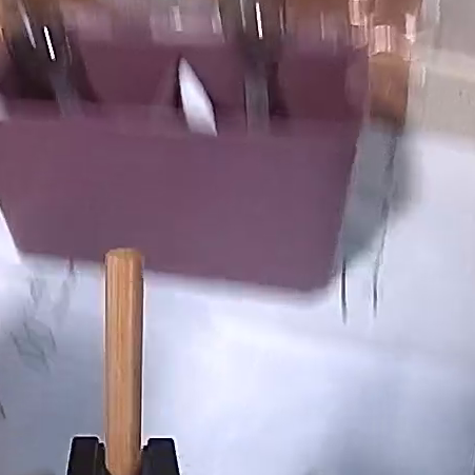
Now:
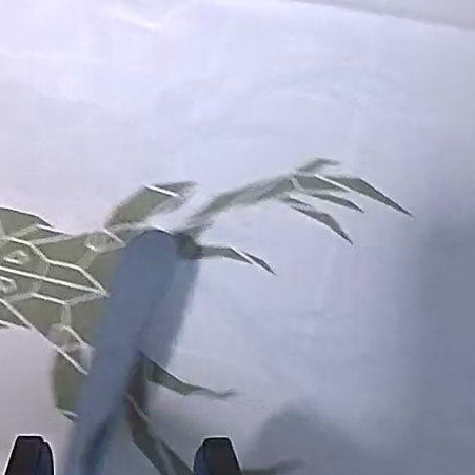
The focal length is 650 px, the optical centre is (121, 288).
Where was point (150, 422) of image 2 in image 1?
out of view
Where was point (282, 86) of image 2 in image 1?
[291, 412]
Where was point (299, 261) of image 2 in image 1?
out of view
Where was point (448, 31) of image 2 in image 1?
[417, 358]
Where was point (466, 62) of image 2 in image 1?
[427, 386]
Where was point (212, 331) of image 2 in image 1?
out of view
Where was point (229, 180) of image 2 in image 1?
out of view
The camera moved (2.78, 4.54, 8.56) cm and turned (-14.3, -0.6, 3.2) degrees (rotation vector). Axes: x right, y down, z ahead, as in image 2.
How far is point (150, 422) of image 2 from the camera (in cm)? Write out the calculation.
Same point in image 1: out of view, so can't triangulate
Estimated depth ≈ 15.7 cm
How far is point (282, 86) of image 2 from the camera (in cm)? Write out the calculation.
Same point in image 1: (291, 412)
Lens distortion: too large to triangulate
Estimated depth ≈ 19.8 cm
